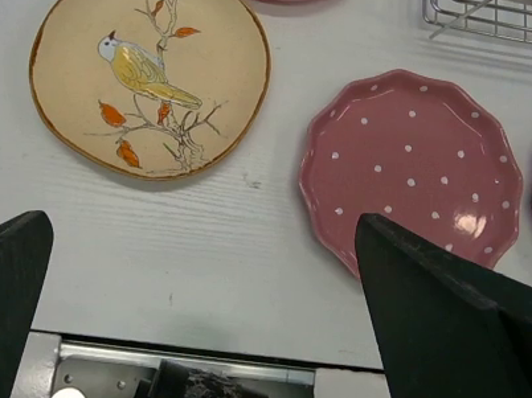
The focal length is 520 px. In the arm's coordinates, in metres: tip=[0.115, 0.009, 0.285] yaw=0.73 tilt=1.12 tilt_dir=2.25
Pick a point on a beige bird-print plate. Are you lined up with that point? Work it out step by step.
Beige bird-print plate: pixel (150, 58)
Going straight down, the gripper lands at: (180, 262)
Offset right in the picture ≈ -0.032 m
Offset up in the picture ≈ 0.173 m
Picture right, in the arm's axes = (cos(yaw), sin(yaw)) = (cos(0.73), sin(0.73)) = (0.745, 0.667)
Picture up, in the arm's axes = (-sin(yaw), cos(yaw)) = (-0.667, 0.745)
Move = offset right × picture right + offset up × picture up = -0.032 × (0.745, 0.667) + 0.173 × (-0.667, 0.745) = (-0.139, 0.108) m
Goal = tip + move = (0.115, 0.009) + (-0.139, 0.108) = (-0.024, 0.117) m
Distance to move = √((-0.139)² + 0.108²) = 0.176 m
Lined up (within 0.02 m)? 0.176 ≥ 0.02, so no
